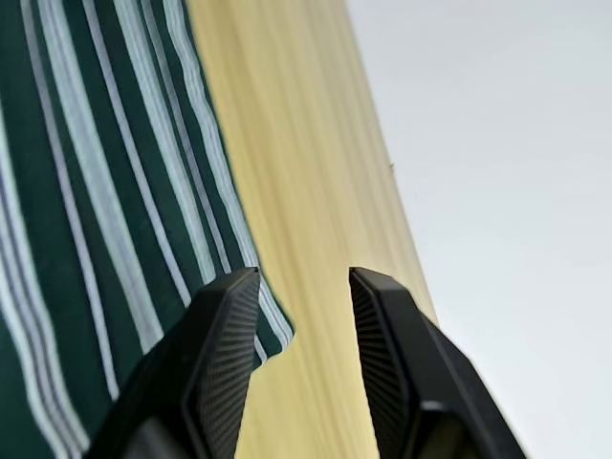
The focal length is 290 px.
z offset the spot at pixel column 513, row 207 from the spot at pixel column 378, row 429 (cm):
40.5
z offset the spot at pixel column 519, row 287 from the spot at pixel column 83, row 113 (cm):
36.3
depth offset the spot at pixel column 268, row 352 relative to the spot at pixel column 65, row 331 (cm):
7.8
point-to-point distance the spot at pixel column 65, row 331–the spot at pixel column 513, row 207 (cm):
57.2
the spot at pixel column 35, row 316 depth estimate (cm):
9.2
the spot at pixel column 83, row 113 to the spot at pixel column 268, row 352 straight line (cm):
14.9
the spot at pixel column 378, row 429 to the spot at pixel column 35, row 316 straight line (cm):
10.8
